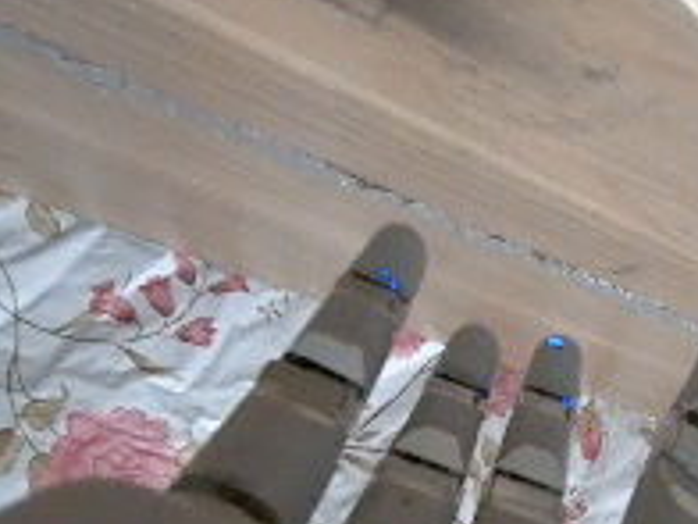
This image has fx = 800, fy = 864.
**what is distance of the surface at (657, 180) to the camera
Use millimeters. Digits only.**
246

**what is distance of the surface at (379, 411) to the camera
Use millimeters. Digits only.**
595

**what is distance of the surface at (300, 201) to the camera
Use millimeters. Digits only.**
392

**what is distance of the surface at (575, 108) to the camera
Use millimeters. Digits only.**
225

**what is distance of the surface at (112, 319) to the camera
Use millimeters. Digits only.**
567

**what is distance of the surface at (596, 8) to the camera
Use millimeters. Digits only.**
183

